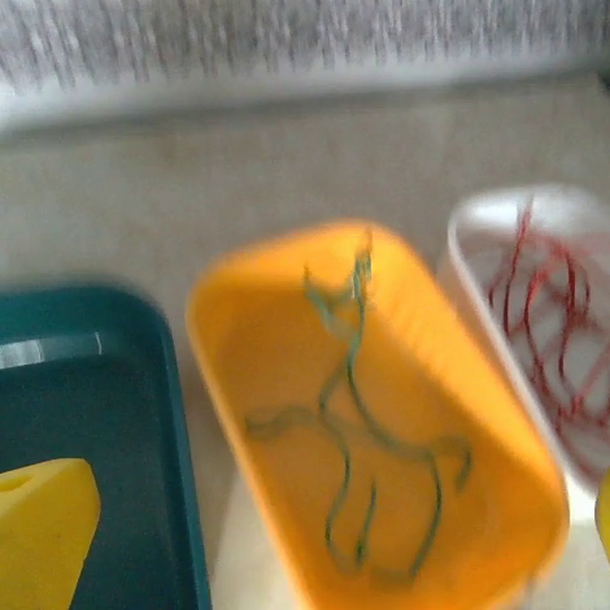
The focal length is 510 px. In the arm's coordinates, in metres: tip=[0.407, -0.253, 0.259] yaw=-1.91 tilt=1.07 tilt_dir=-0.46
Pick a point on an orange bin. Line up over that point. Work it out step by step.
Orange bin: pixel (273, 299)
Going straight down, the gripper lands at: (248, 597)
Offset right in the picture ≈ -0.005 m (measured parallel to the ground, though from here the point appears right of the landing spot)
Offset up in the picture ≈ 0.189 m
Picture right, in the arm's axes = (cos(yaw), sin(yaw)) = (cos(-1.91), sin(-1.91)) = (-0.333, -0.943)
Picture up, in the arm's axes = (-sin(yaw), cos(yaw)) = (0.943, -0.333)
Move = offset right · picture right + offset up · picture up = -0.005 · (-0.333, -0.943) + 0.189 · (0.943, -0.333) = (0.180, -0.058) m
Goal = tip + move = (0.407, -0.253) + (0.180, -0.058) = (0.587, -0.311) m
Length of the move = √(0.180² + (-0.058)²) = 0.189 m
Lined up already (within 0.02 m)? 0.189 ≥ 0.02, so no
